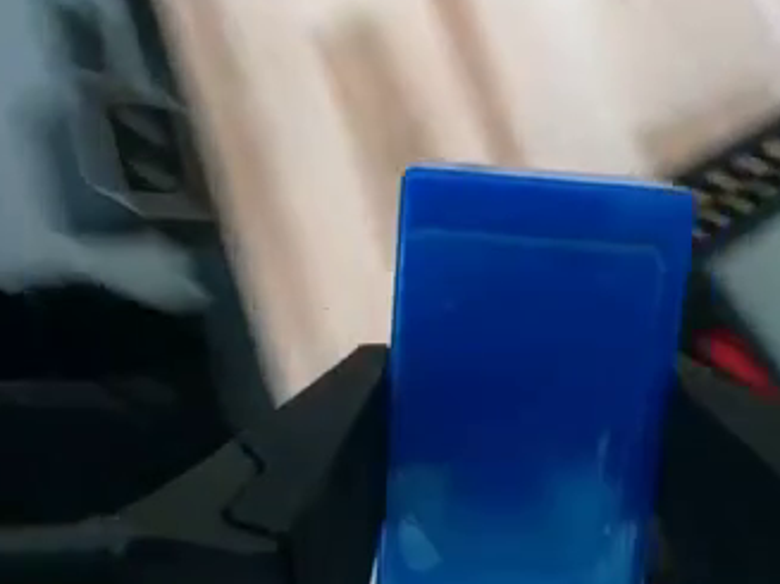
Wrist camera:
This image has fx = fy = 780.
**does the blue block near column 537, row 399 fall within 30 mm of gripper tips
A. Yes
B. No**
A

